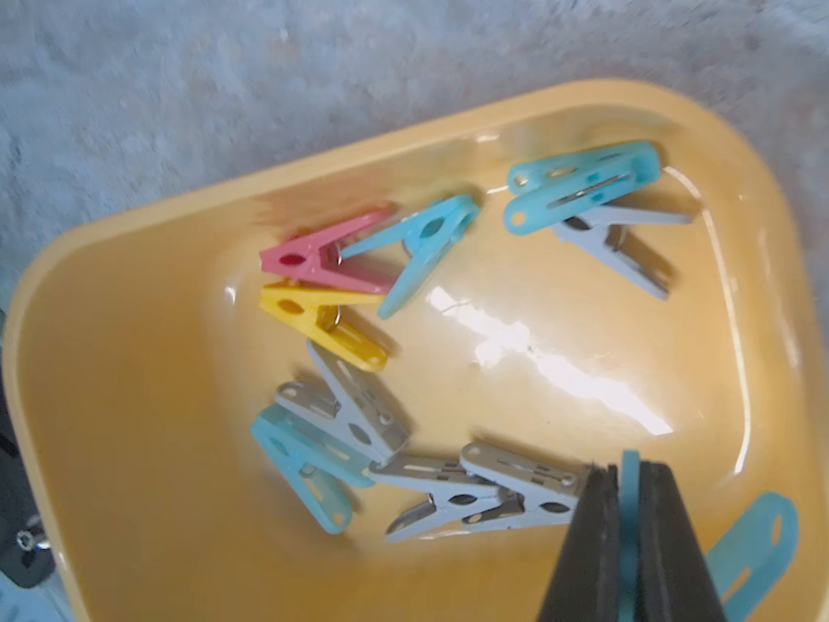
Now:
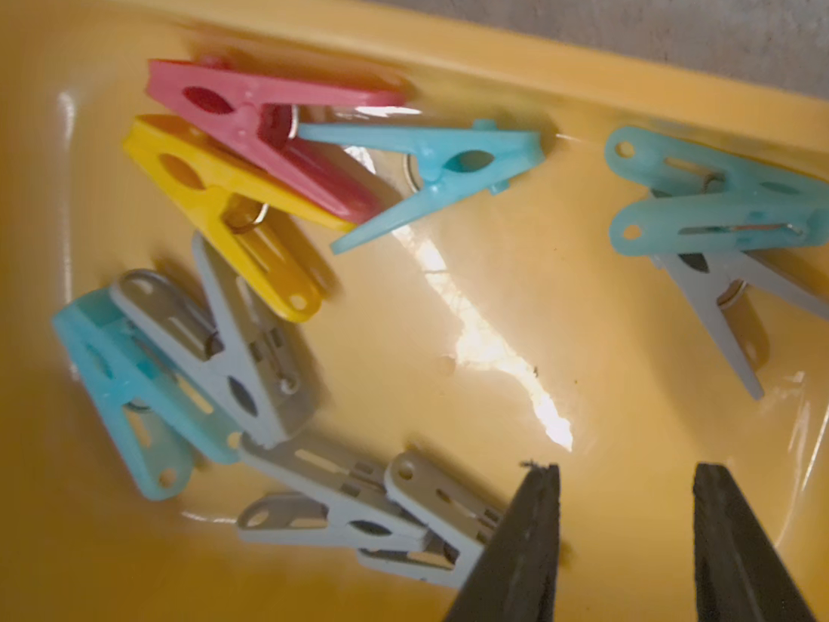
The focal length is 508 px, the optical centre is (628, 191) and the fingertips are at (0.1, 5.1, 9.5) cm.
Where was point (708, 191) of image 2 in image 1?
[566, 177]
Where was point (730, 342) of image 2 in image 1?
[628, 269]
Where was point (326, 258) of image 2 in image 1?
[382, 328]
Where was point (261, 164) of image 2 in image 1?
[327, 282]
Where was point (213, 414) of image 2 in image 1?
[350, 460]
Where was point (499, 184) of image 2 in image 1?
[455, 234]
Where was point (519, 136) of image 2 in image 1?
[454, 199]
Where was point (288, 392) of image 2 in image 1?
[386, 423]
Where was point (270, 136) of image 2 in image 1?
[328, 265]
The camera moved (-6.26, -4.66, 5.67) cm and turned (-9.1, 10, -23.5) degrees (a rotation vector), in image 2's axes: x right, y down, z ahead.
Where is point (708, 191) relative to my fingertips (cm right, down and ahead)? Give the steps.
Same point in image 1: (566, 177)
Lens distortion: small
With the camera's turn undone = (566, 177) rotated by (9.1, -10, 23.5) degrees = (502, 51)
Parallax in x = 502 − 708 = -206 px
Pixels from centre = 502 − 628 = -126 px
Depth = (focal length × move right − pixels from centre × move ahead) / parallax = (508 × (-6.26) − (-126) × 5.67) / (-206) = (-3180.08 − (-714.42)) / (-206) = -2465.66 / (-206) = 12.0 cm
Right of the camera = (x − centre x) × depth / focal length = (708 − 628) × 12.0 / 508 = 1.9 cm
Down from the camera = (y − centre y) × depth / focal length = (191 − 191) × 12.0 / 508 = 0.0 cm
From the fingertips = (right, down, depth) − fingertips = (1.9, 0.0, 12.0) − (0.1, 5.1, 9.5) = (1.8, -5.1, 2.5) cm
Between the fingers? no
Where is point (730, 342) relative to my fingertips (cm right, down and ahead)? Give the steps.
Same point in image 1: (628, 269)
Lens distortion: small
With the camera's turn undone = (628, 269) rotated by (9.1, -10, 23.5) degrees = (526, 166)
Parallax in x = 526 − 730 = -204 px
Pixels from centre = 526 − 628 = -102 px
Depth = (focal length × move right − pixels from centre × move ahead) / parallax = (508 × (-6.26) − (-102) × 5.67) / (-204) = (-3180.08 − (-578.34)) / (-204) = -2601.74 / (-204) = 12.8 cm
Right of the camera ≈ 2.5 cm
Down from the camera ≈ 3.5 cm
From the fingertips = (right, down, depth) − fingertips = (2.5, 3.5, 12.8) − (0.1, 5.1, 9.5) = (2.4, -1.6, 3.3) cm
Between the fingers? no
